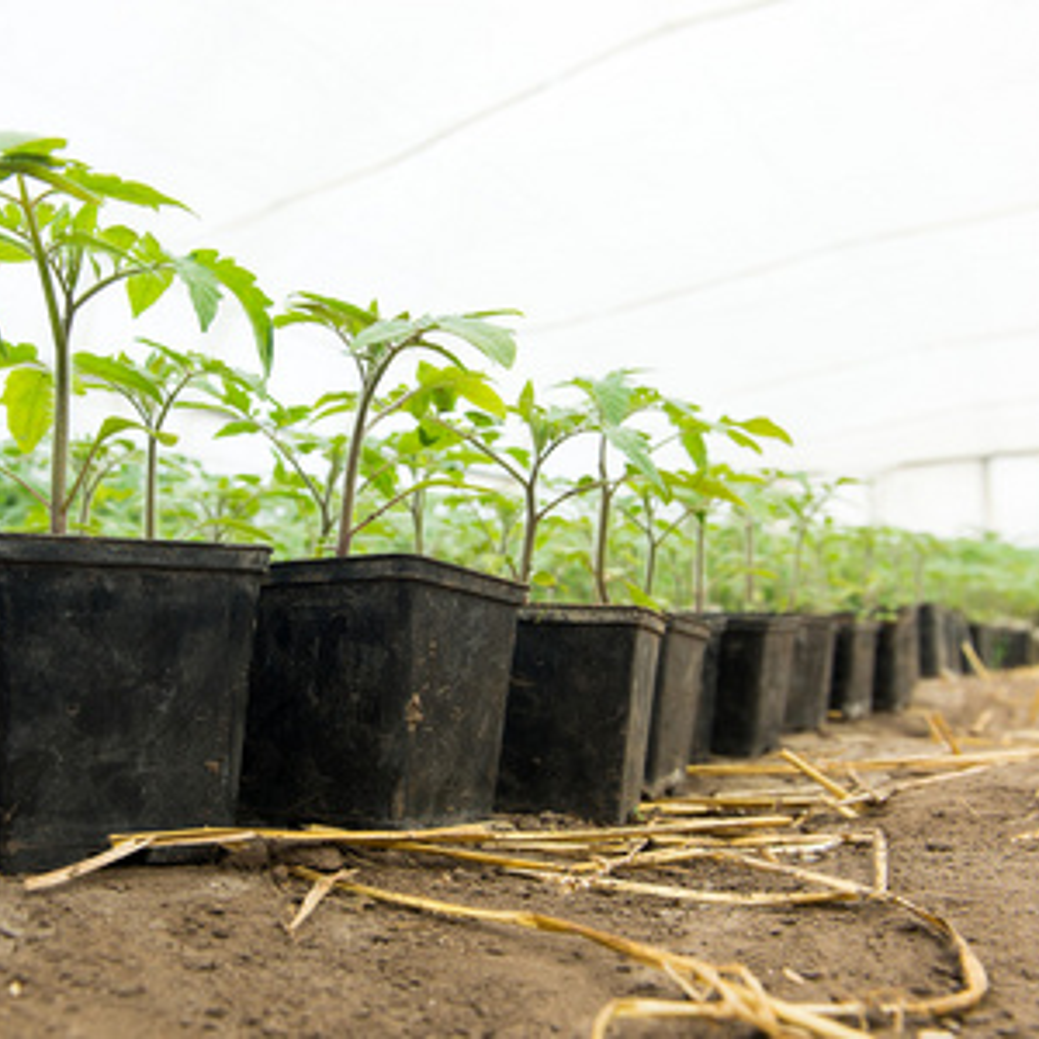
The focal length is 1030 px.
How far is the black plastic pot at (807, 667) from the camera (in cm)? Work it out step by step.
Edge pixels: (818, 615), (804, 731)
True size ≈ 10.5 cm
Size in pixels = sqrt((818 - 804)^2 + (731 - 615)^2) = 117 px
Distance from the camera = focal length * true size / size in pixels = 1030 * 10.5 / 117 = 92.4 cm
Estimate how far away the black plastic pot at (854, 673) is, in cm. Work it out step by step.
Edge pixels: (857, 617), (850, 720)
True size ≈ 10.9 cm
Size in pixels = sqrt((857 - 850)^2 + (720 - 617)^2) = 103 px
Distance from the camera = focal length * true size / size in pixels = 1030 * 10.9 / 103 = 109.0 cm
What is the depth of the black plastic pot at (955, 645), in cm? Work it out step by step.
Edge pixels: (957, 609), (957, 673)
True size ≈ 11.0 cm
Size in pixels = 673 - 609 = 64 px
Distance from the camera = focal length * true size / size in pixels = 1030 * 11.0 / 64 = 177.0 cm
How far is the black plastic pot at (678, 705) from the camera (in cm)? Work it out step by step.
Edge pixels: (690, 616), (661, 796)
True size ≈ 9.9 cm
Size in pixels = sqrt((690 - 661)^2 + (796 - 616)^2) = 182 px
Distance from the camera = focal length * true size / size in pixels = 1030 * 9.9 / 182 = 56.0 cm
